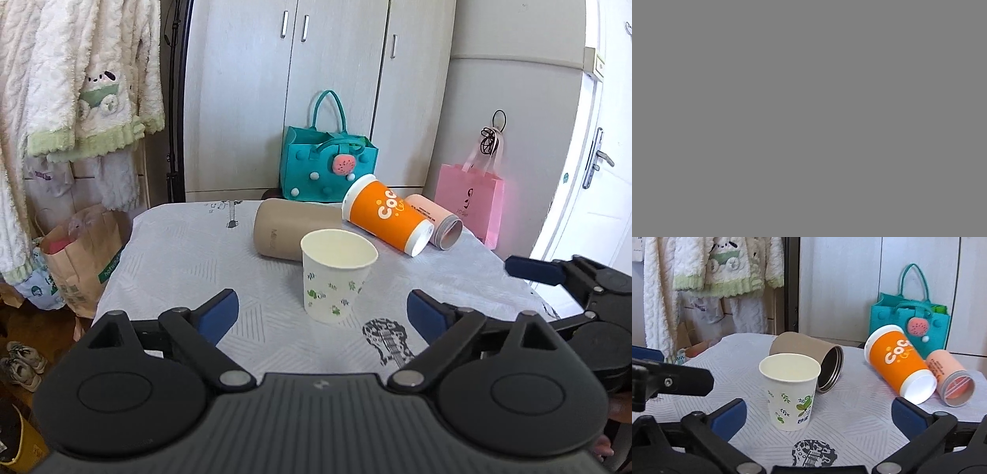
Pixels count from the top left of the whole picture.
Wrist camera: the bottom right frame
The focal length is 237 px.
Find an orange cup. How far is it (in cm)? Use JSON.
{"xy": [899, 365], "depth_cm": 34.2}
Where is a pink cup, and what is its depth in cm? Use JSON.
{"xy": [948, 376], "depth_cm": 32.1}
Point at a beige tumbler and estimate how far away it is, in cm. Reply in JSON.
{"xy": [804, 344], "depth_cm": 35.3}
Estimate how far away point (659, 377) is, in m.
0.107
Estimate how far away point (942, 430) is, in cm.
7.3
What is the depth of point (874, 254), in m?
0.907
